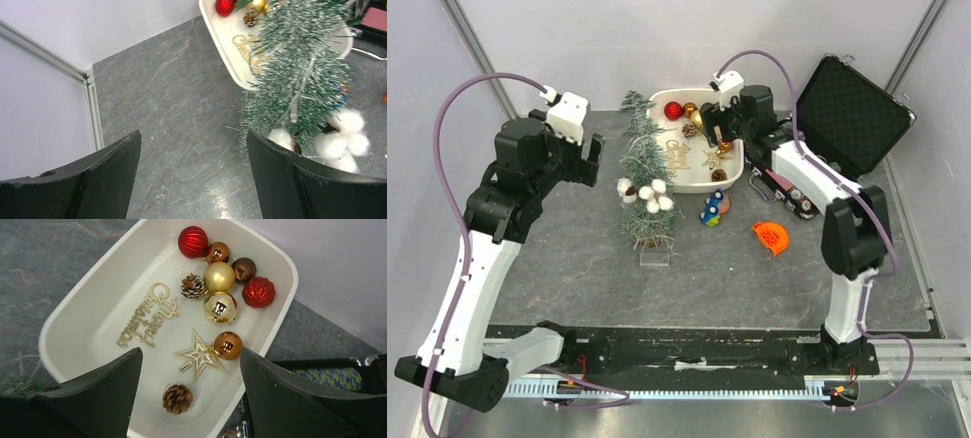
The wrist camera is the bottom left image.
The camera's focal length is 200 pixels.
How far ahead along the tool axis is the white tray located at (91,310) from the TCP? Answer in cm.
14.3 cm
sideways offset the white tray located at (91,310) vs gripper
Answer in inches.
6.4 in left
